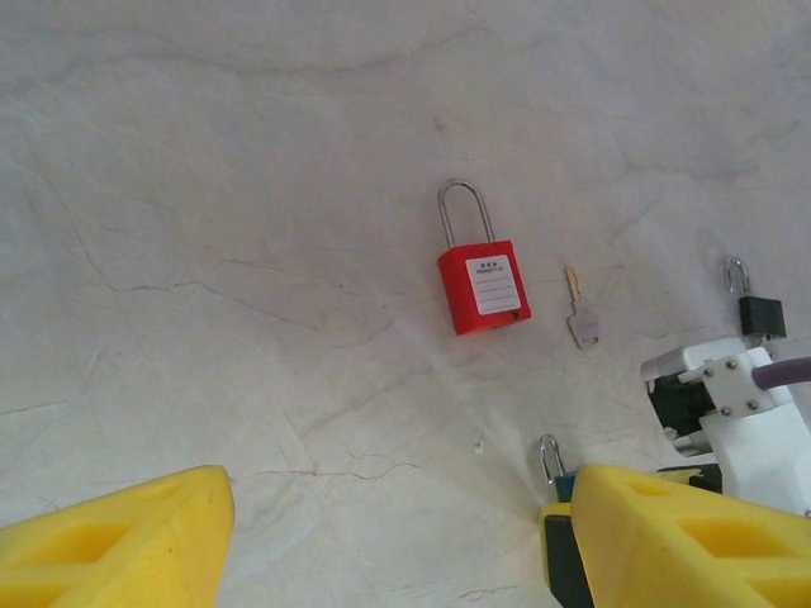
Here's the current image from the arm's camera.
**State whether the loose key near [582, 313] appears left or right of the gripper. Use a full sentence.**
Measured against the claw, the loose key near [582, 313] lies right.

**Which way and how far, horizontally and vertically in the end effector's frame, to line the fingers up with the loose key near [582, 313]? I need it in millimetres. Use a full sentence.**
The in-plane displacement from the gripper axis to the loose key near [582, 313] amounts to 114mm to the right and 67mm down.

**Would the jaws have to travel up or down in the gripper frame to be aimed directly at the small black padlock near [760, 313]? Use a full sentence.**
For pointing at the small black padlock near [760, 313], the required vertical shift in the gripper's frame is down.

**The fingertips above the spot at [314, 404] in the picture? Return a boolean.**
False.

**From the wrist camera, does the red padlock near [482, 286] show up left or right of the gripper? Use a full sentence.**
For alignment with the red padlock near [482, 286], the direction of travel is right.

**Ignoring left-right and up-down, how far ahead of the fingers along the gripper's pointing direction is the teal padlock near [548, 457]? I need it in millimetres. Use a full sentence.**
Looking down the gripper's axis, the fingertips are behind the teal padlock near [548, 457] by 143mm.

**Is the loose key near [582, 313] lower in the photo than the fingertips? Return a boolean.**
False.

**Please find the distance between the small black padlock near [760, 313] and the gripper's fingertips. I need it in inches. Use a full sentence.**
Distance from the claw tips to the small black padlock near [760, 313] is estimated at 14.7in.

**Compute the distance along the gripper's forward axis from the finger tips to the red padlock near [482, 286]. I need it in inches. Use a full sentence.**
Looking down the gripper's axis, the fingertips are behind the red padlock near [482, 286] by 6.8in.

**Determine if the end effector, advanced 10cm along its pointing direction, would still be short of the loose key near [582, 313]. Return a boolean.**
true

